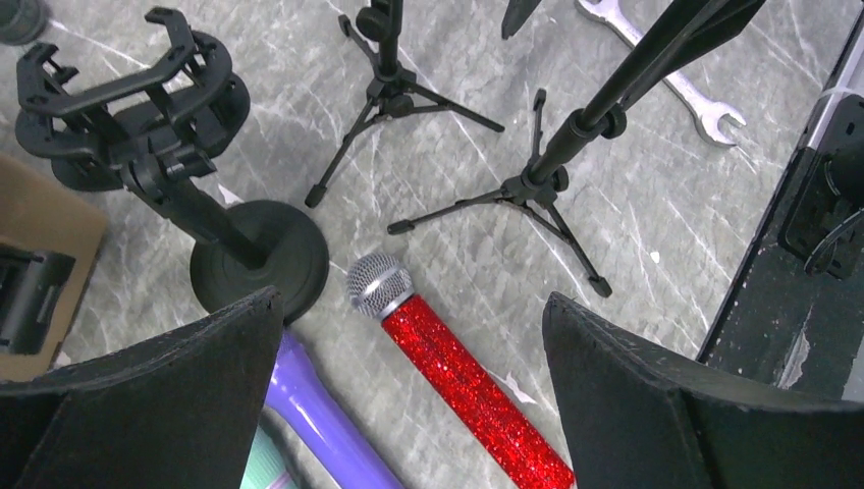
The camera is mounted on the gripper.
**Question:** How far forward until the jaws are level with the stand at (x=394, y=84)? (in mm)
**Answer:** 236 mm more.

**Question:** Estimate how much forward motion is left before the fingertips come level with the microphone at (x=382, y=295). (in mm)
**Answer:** 97 mm forward.

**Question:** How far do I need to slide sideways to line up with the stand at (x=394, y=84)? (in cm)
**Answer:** Roughly 2.5 cm to the left.

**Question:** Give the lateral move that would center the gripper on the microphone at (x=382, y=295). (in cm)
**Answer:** Close to 3.1 cm to the left.

